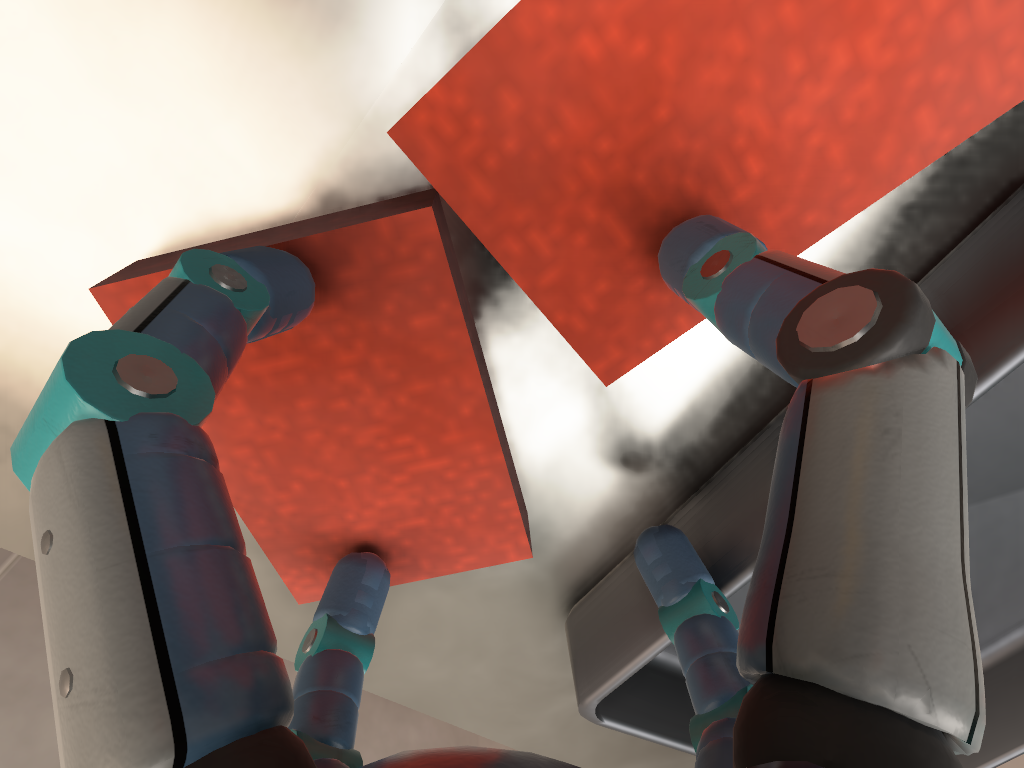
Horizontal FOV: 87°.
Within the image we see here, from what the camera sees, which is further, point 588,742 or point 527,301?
point 588,742

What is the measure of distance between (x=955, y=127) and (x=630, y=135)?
0.06m

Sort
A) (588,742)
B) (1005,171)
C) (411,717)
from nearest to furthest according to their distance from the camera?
(1005,171) → (588,742) → (411,717)

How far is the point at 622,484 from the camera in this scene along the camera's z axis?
165mm

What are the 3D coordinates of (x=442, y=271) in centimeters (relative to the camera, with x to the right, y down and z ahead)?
(-1.4, -2.3, 10.9)

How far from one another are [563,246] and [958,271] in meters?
0.10

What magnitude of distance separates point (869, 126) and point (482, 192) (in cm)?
7.3

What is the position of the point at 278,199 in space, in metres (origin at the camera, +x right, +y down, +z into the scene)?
(-0.051, -0.040, 0.117)

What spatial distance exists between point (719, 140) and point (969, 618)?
0.09 metres

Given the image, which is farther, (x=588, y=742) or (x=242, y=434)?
(x=588, y=742)

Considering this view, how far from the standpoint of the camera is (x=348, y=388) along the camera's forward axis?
0.398ft

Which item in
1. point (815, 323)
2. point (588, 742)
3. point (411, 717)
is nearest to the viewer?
point (815, 323)

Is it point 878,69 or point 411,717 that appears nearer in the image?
point 878,69

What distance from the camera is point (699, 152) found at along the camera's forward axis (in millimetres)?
100

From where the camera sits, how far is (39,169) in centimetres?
11.1

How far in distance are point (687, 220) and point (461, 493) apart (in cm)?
8.4

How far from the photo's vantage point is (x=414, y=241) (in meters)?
0.10

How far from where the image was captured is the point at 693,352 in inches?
5.62

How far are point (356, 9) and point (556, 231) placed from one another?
0.06m

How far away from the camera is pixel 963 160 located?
12.2 cm

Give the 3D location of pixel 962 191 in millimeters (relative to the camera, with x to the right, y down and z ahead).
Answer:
(105, -45, 125)

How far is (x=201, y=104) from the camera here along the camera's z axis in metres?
0.11

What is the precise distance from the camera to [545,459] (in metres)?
0.16
